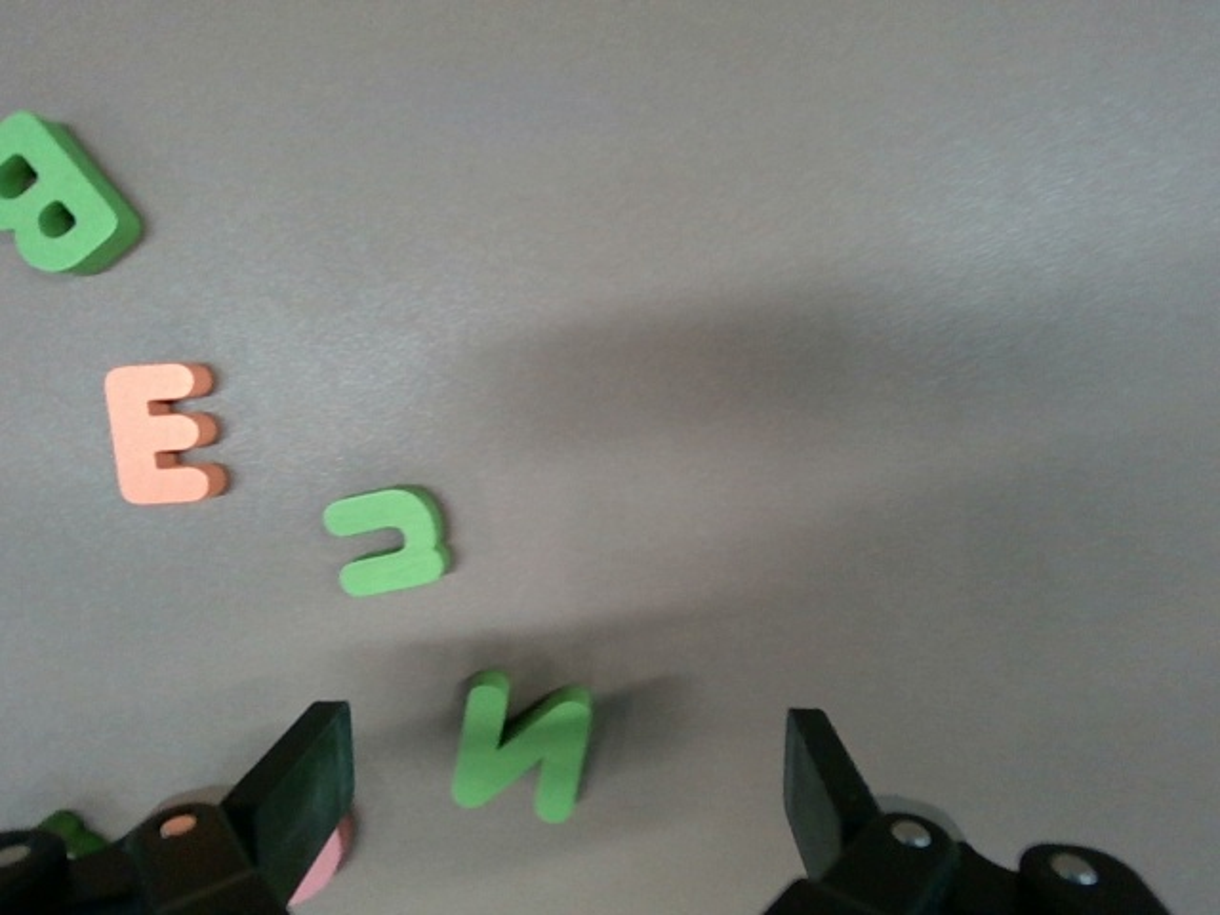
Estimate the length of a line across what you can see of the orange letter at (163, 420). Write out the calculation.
Physical size ≈ 3.1 cm
Opposite edges: (156, 364), (175, 501)
Size in the image = sqrt((175 - 156)^2 + (501 - 364)^2) = 138 px
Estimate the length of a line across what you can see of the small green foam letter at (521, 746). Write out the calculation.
Physical size ≈ 3.0 cm
Opposite edges: (462, 736), (584, 757)
Size in the image = sqrt((584 - 462)^2 + (757 - 736)^2) = 124 px
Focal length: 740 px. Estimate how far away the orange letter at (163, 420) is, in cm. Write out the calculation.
Distance from the camera = focal length * physical size / size in the image = 740 * 3.1 / 138 = 16.6 cm
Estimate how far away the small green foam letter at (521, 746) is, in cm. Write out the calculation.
Distance from the camera = focal length * physical size / size in the image = 740 * 3.0 / 124 = 17.9 cm
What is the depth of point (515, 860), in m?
0.19
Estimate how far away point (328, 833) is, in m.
0.14
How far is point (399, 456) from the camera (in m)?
0.17
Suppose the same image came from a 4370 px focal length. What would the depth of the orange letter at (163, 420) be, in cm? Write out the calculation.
Distance from the camera = focal length * physical size / size in the image = 4370 * 3.1 / 138 = 98.2 cm
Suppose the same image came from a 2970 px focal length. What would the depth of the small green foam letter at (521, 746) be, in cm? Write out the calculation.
Distance from the camera = focal length * physical size / size in the image = 2970 * 3.0 / 124 = 71.9 cm
